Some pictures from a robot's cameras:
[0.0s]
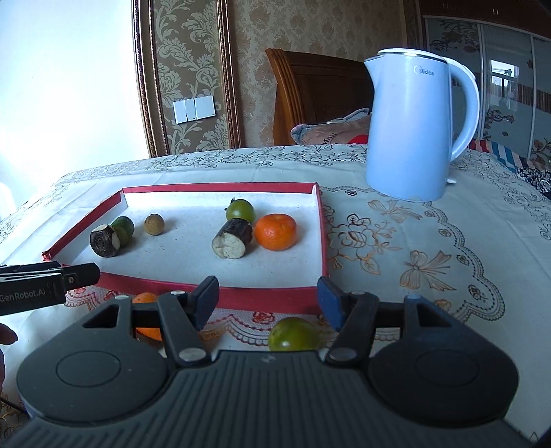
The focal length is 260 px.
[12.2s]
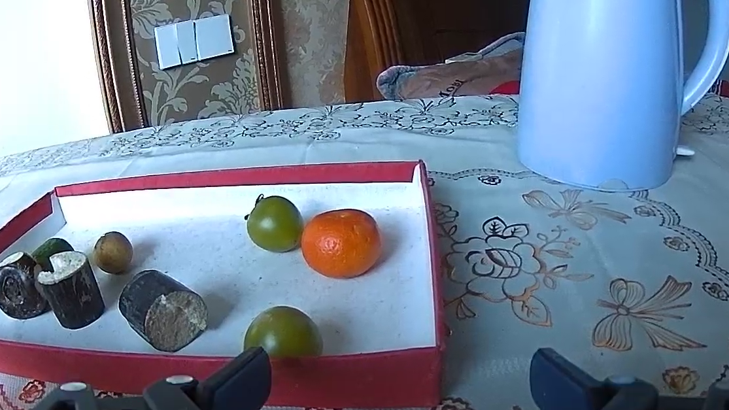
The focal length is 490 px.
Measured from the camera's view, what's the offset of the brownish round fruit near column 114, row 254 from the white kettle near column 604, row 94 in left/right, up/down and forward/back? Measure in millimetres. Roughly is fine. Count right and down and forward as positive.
[-342, +122, -72]

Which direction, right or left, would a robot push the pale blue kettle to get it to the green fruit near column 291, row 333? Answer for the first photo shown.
left

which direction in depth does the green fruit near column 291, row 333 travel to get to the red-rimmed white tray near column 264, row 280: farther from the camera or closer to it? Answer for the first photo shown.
farther

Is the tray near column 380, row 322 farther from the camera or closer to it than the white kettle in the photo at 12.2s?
closer

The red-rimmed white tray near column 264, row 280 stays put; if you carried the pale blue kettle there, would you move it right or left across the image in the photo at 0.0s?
left

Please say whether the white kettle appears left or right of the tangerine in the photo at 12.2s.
right

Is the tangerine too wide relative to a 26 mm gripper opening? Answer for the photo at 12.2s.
yes

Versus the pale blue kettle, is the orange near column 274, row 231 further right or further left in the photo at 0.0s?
left

